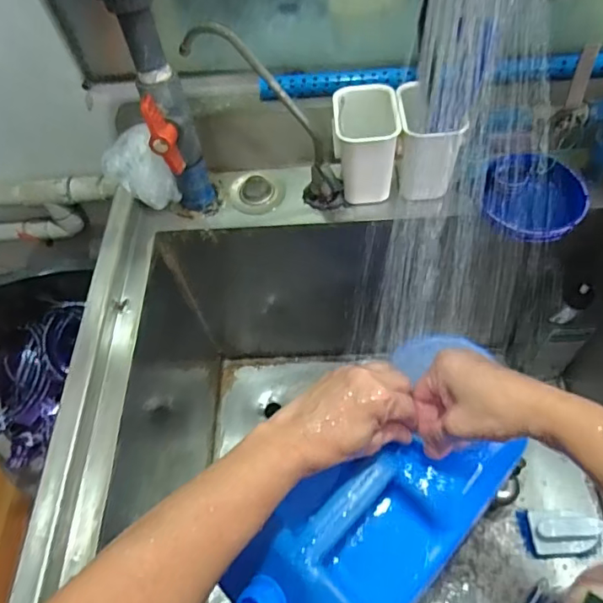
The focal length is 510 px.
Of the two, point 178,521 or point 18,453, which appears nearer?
point 178,521

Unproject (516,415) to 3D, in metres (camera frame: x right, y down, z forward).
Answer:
(0.153, 0.081, 0.365)

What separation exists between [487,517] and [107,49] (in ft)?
2.841

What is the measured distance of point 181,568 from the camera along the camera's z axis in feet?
1.041

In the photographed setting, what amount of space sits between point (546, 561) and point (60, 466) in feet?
2.230

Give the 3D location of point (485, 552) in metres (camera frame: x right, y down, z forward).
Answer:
(0.274, 0.375, 0.769)

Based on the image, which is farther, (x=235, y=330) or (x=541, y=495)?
(x=235, y=330)

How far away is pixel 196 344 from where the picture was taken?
0.829m

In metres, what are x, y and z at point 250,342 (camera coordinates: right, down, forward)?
(-0.097, 0.078, 0.976)

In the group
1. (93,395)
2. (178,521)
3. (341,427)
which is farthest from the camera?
(93,395)

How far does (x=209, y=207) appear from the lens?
2.165 feet

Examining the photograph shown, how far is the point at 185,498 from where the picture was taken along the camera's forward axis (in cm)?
34.6

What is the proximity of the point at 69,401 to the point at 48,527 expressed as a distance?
11.4cm

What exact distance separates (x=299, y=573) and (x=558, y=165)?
526 mm

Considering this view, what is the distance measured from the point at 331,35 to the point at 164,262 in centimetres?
35.5

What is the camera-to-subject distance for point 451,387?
401 millimetres

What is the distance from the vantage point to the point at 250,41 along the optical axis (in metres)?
0.625

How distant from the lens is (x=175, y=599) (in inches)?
12.26

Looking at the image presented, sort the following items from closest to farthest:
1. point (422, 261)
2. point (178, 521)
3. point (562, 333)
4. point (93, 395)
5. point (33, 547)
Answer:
point (178, 521) → point (33, 547) → point (93, 395) → point (562, 333) → point (422, 261)

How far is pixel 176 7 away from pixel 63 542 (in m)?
0.611

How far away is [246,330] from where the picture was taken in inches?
38.50

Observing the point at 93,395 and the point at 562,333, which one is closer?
the point at 93,395

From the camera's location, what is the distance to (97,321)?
0.558 metres
